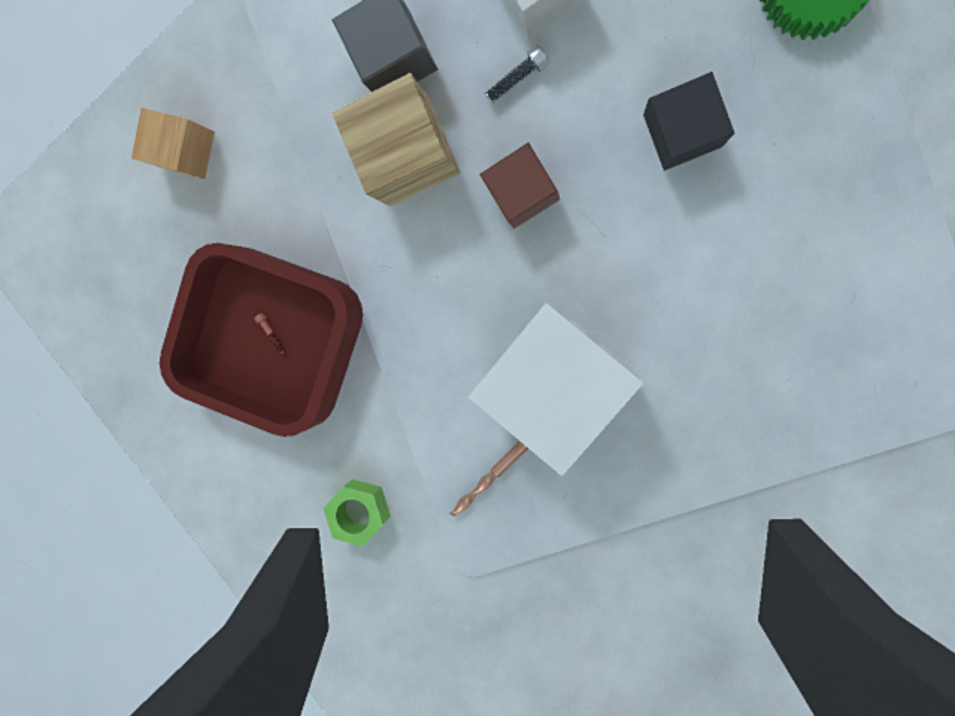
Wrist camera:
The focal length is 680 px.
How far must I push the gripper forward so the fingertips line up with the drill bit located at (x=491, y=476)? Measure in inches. around 9 inches
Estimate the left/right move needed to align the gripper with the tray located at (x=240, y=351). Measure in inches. 6 inches to the left
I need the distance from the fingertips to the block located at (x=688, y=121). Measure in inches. around 11 inches
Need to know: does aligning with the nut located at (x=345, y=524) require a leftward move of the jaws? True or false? true
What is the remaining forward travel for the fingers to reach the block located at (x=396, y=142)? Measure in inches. around 10 inches
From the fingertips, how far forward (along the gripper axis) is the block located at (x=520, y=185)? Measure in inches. around 10 inches
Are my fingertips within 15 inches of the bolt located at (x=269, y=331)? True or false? true
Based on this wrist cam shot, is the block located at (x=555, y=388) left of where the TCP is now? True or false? false
